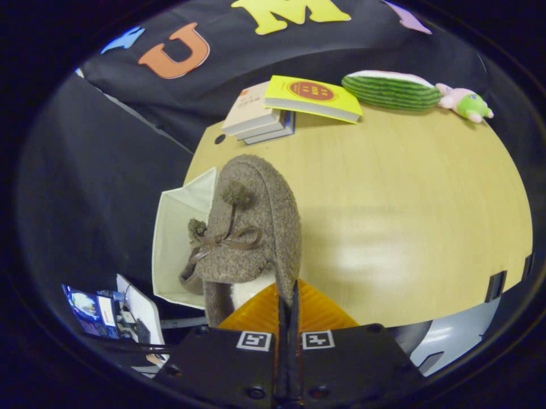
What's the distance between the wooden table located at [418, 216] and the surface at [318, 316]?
322 mm
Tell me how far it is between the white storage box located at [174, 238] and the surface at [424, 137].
704 mm
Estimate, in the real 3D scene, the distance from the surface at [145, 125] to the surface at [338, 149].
986 mm
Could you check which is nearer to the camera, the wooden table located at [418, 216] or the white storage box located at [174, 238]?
the wooden table
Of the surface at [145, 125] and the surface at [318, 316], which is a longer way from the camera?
the surface at [145, 125]
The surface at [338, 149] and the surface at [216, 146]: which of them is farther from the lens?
the surface at [216, 146]
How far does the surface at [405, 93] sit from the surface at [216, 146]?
688 mm
